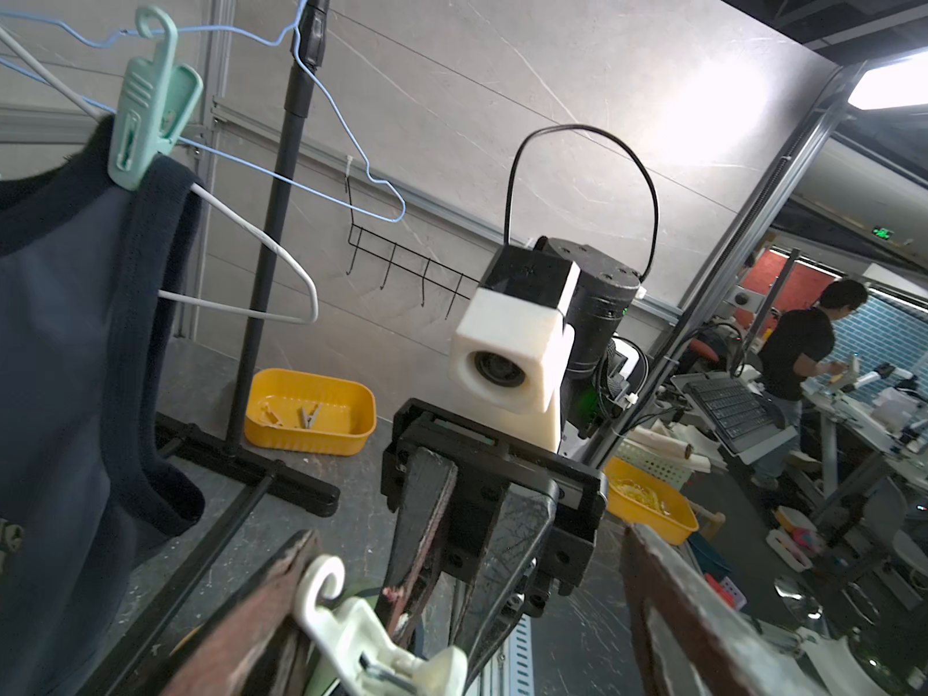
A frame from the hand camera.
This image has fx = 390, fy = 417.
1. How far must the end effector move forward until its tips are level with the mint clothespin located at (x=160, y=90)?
5.1in
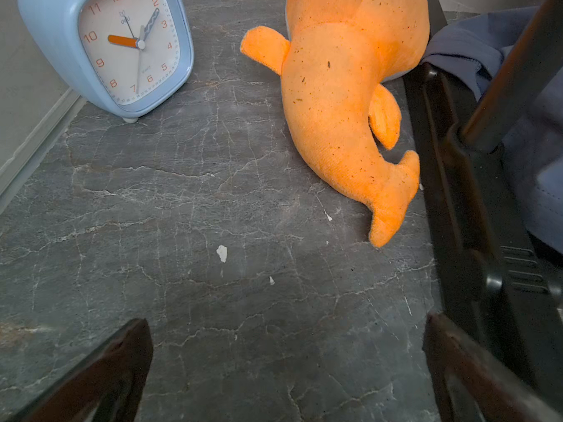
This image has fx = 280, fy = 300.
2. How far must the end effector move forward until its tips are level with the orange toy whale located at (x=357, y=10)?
5.9in
